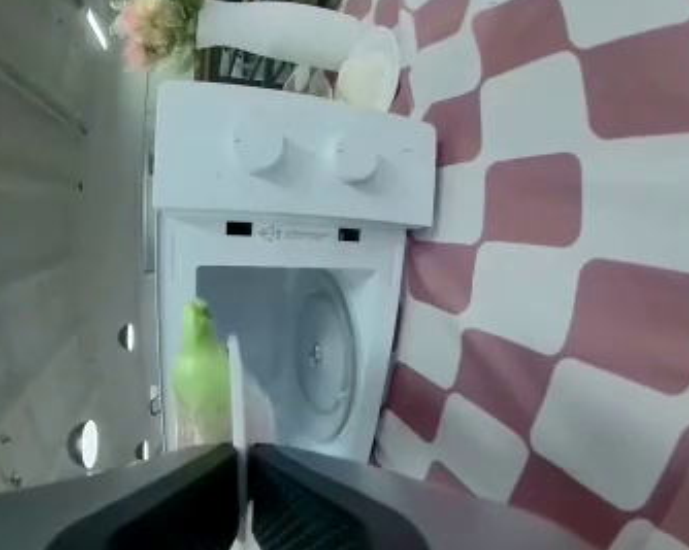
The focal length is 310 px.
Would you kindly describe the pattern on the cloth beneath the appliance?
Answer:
The cloth has a checkered pattern of red and white squares.
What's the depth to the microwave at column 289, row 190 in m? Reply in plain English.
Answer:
The image puts the microwave at column 289, row 190 at a depth of 0.23 meters.
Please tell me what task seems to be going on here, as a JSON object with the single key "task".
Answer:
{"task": "moving a plate with a green item on it at the open microwave"}
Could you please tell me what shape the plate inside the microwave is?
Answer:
The plate inside the microwave is round.
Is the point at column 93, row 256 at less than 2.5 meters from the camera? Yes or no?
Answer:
no
